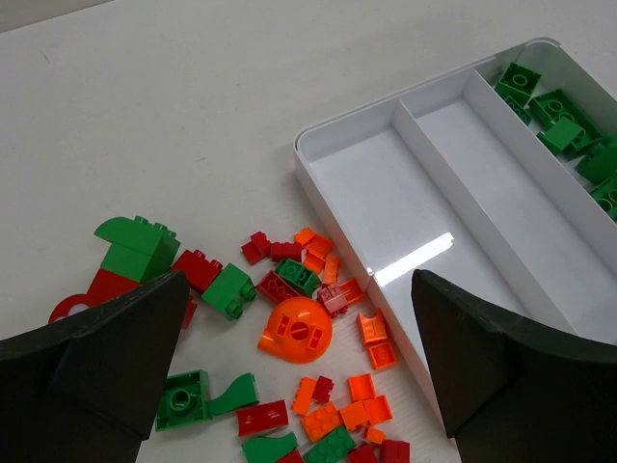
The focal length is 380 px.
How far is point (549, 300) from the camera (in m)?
0.257
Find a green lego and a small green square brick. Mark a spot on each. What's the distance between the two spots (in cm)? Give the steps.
Green lego: pixel (183, 405), depth: about 24.6 cm
Small green square brick: pixel (564, 132), depth: about 30.8 cm
Offset in the image plane: about 35.3 cm
Depth offset = 30.8 - 24.6 = 6.2 cm
Total distance = sqrt(offset in the image plane^2 + depth offset^2) = sqrt(35.3^2 + 6.2^2) = 35.8 cm
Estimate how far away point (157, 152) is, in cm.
35.0
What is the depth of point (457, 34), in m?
0.419
